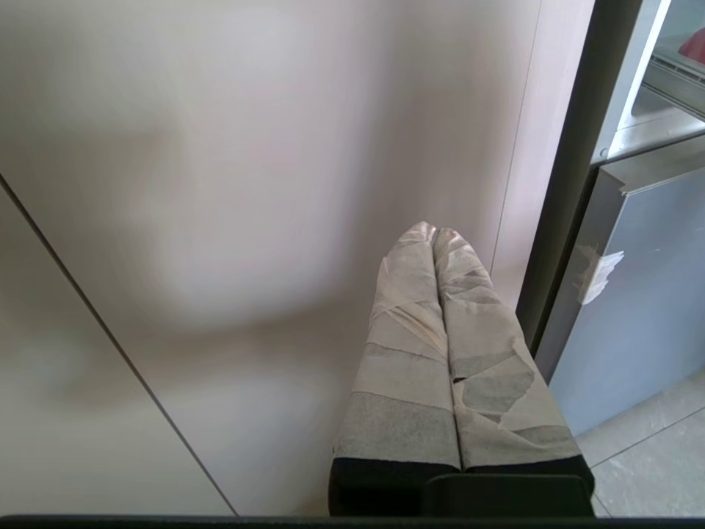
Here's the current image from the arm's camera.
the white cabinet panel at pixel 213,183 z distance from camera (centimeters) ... 42.0
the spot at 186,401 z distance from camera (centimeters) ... 60.0
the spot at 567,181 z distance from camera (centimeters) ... 60.4
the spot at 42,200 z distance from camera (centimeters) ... 37.8
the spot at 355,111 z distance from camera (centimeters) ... 42.4
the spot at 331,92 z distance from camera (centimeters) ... 40.5
